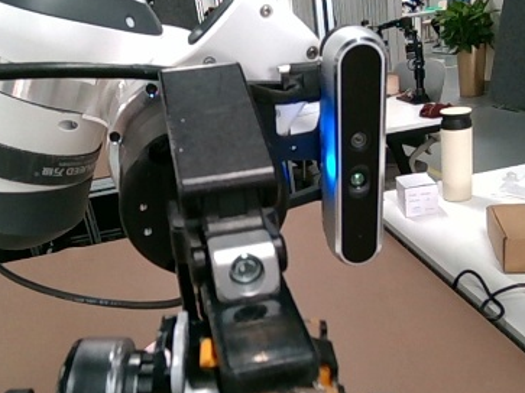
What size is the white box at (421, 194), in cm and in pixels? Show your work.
Actual size: about 8.8 cm
Edges: (397, 197), (437, 193)
Apparent size = sqrt((437 - 397)^2 + (197 - 193)^2) = 40 px
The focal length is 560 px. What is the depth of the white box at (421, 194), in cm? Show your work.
Depth = focal length * actual size / apparent size = 560 * 8.8 / 40 = 123.2 cm
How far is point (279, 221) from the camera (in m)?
0.254
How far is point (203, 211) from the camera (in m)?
0.197
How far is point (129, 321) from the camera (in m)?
0.985
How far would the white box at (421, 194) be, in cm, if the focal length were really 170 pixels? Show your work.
Depth = focal length * actual size / apparent size = 170 * 8.8 / 40 = 37.4 cm
